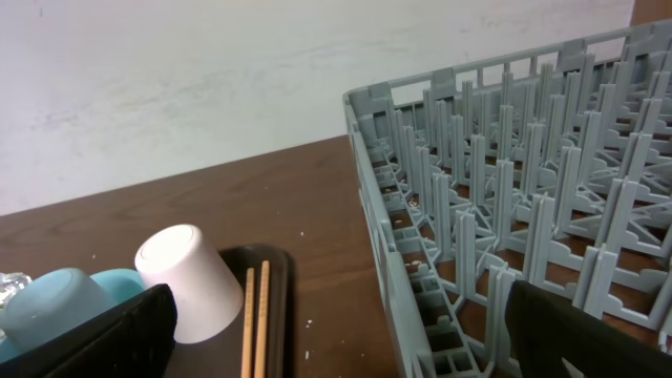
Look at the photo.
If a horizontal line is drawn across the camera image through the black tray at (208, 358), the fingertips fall above it.
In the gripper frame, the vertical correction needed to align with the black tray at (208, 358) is 6.8 inches down.
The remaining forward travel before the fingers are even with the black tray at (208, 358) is 4.8 inches.
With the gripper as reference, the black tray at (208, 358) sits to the left.
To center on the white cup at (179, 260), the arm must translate left.
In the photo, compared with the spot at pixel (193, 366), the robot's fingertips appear higher.
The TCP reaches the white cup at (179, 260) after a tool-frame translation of 4.8 inches left, 3.6 inches down and 5.7 inches forward.
